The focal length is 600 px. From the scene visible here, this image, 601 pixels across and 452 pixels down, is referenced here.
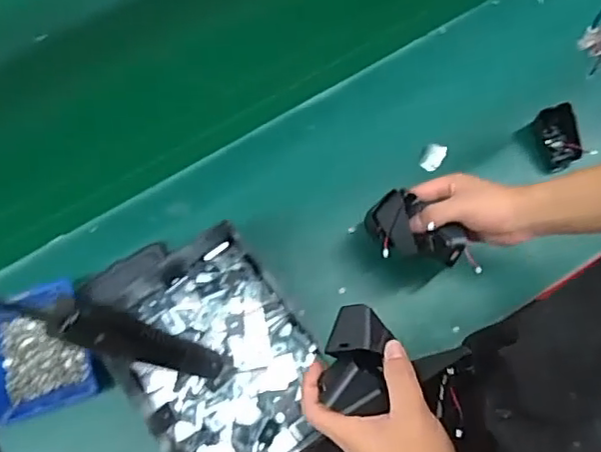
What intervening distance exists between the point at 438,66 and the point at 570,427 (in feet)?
1.870

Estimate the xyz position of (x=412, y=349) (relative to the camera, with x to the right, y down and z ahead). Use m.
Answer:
(0.126, 0.138, 0.672)

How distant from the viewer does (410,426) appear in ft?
1.438

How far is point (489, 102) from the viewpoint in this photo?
798 mm

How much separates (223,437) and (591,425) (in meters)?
0.431

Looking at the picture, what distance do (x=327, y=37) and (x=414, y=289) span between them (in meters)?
0.355

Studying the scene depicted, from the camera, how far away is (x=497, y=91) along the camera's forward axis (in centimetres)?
79.9

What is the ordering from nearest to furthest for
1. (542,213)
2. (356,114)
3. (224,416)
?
(542,213), (224,416), (356,114)

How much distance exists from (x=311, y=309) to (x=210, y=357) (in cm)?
13.6

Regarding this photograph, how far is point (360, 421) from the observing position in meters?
0.447

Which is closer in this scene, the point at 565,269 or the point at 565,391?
the point at 565,391

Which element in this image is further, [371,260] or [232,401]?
[371,260]

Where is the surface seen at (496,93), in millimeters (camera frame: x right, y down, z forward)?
(261, -176, 797)

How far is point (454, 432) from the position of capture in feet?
1.448

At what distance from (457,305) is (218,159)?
1.082 ft

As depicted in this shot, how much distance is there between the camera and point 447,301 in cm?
68.7

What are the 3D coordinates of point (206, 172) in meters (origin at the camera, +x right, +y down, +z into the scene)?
(-0.114, -0.064, 0.722)

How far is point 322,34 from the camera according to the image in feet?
2.627

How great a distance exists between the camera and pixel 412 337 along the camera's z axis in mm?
674

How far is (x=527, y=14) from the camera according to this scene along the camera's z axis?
795 mm

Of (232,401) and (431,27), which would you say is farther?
(431,27)

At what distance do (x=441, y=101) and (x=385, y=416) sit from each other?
0.477 meters

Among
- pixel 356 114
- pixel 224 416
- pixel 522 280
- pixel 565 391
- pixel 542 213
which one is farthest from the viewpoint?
pixel 356 114
